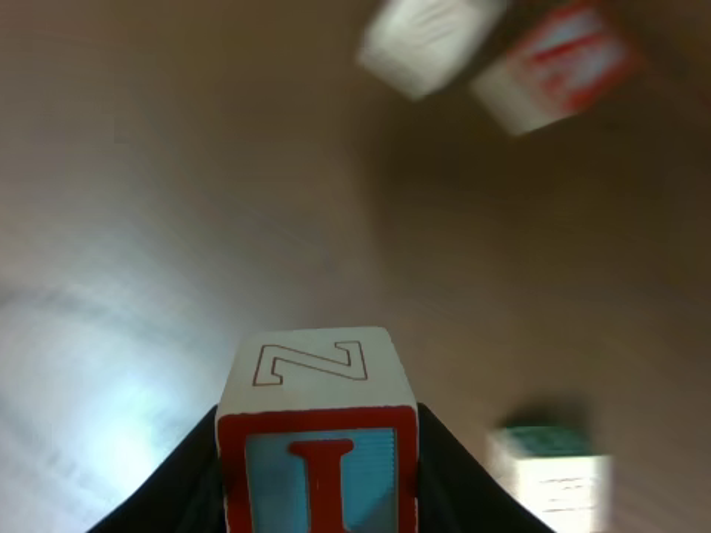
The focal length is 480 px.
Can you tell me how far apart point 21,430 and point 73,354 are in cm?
4.0

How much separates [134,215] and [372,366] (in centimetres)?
14.5

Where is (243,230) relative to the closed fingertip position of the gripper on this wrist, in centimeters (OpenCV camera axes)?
(-3.8, -4.9, 10.2)

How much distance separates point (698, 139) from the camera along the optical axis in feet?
0.705

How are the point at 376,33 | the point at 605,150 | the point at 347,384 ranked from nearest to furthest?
the point at 347,384 → the point at 376,33 → the point at 605,150

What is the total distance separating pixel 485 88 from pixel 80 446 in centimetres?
22.8

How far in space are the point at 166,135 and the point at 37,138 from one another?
0.173 ft

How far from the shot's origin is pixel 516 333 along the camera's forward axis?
0.698ft

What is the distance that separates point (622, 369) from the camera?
8.64 inches

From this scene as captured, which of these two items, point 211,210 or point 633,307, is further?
point 633,307

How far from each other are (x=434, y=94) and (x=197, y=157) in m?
0.101

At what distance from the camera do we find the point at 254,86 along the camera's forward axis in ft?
0.631

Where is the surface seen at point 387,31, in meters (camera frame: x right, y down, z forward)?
(0.011, -0.081, 0.167)

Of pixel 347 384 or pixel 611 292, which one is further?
pixel 611 292

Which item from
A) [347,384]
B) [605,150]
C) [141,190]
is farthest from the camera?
[605,150]

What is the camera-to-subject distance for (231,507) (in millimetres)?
75

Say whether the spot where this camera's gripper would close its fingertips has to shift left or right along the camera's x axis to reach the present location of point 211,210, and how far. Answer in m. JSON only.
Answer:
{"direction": "left", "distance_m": 0.051}

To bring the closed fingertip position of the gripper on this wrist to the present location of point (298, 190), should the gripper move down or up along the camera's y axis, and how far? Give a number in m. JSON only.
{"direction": "up", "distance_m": 0.066}

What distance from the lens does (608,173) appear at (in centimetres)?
21.2

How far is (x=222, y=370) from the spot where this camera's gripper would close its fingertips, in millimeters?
116

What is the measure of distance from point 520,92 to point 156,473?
6.93 inches

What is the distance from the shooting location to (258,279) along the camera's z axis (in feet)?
0.652

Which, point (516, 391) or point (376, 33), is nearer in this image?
point (376, 33)

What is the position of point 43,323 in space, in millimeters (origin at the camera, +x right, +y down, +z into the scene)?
(-131, 24, 190)

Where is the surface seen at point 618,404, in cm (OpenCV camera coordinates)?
(11.4, 6.1, 22.1)

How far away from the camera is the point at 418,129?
0.660 feet

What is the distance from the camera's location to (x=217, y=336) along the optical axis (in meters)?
0.199
